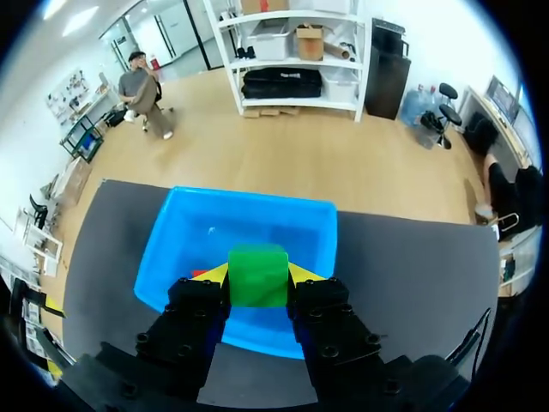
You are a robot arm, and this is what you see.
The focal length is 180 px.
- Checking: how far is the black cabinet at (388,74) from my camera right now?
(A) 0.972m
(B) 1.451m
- (A) 0.972m
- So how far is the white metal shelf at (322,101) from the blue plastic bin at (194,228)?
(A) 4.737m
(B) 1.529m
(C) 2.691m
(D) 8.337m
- (B) 1.529m
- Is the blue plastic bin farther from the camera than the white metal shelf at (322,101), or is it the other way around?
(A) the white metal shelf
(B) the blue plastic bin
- (A) the white metal shelf
